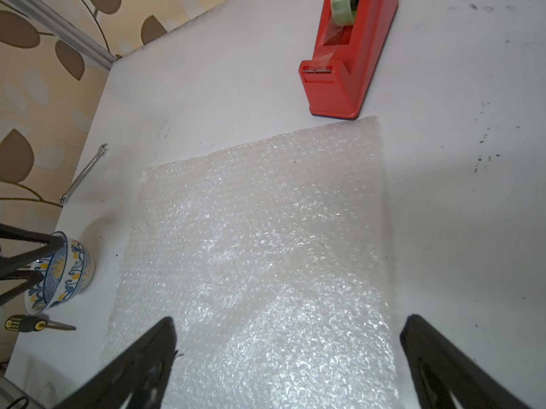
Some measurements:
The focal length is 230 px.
Q: Which one is farther, camera-wise: the wrench at (84, 173) or the point at (320, 45)?
A: The wrench at (84, 173)
Q: depth of the point at (89, 387)
A: 6.6 centimeters
Q: Between the point at (244, 24) and the point at (510, 366), which is nearer the lens?
A: The point at (510, 366)
Q: Depth order question: does the point at (392, 268) come after the point at (189, 336) going away from the camera? Yes or no?
A: No
